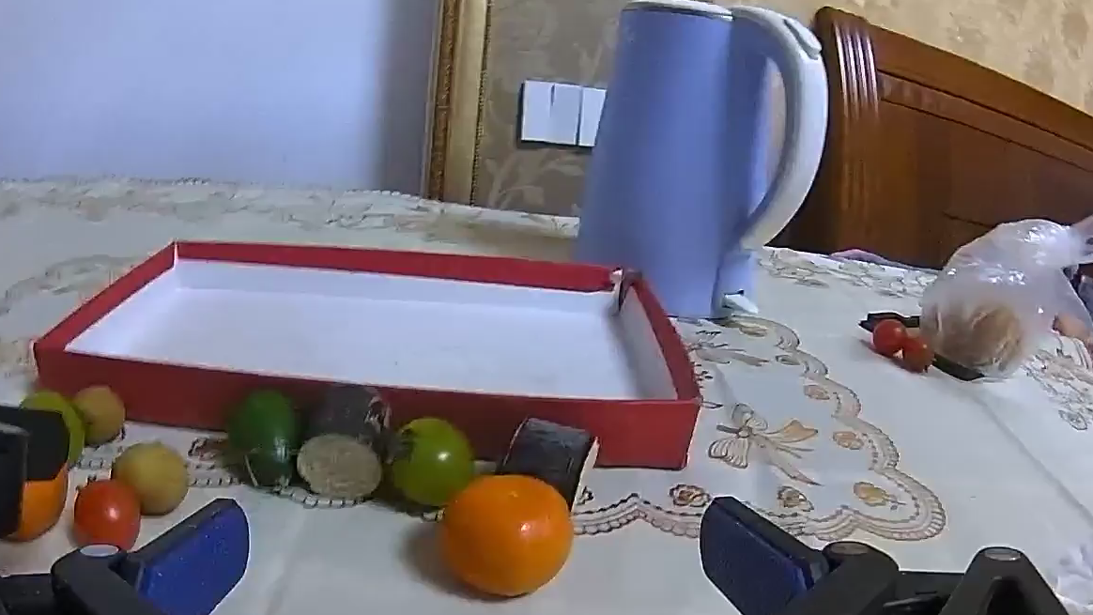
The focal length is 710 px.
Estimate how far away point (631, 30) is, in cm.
47.6
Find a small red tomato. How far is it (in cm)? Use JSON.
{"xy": [105, 515], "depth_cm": 21.5}
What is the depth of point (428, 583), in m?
0.229
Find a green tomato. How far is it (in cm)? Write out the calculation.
Pixel: (428, 468)
Edge pixels: (431, 418), (431, 507)
Apparent size = 507 - 418 = 89 px
Actual size ≈ 3.4 cm
Depth = focal length × actual size / apparent size = 710 × 3.4 / 89 = 27.1 cm
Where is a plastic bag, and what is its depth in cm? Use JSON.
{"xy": [1002, 290], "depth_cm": 38.8}
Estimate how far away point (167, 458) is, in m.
0.242
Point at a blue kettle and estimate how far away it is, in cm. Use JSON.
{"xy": [679, 201], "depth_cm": 47.6}
